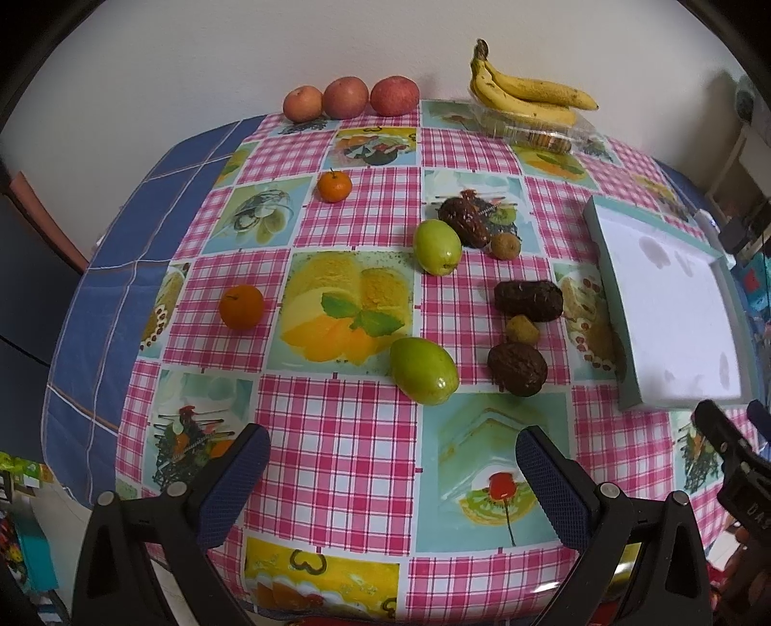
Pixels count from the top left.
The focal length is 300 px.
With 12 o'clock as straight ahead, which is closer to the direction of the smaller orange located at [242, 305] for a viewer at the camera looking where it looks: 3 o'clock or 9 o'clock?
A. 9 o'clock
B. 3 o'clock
A. 9 o'clock
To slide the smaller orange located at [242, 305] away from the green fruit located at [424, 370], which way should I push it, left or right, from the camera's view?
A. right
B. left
B. left
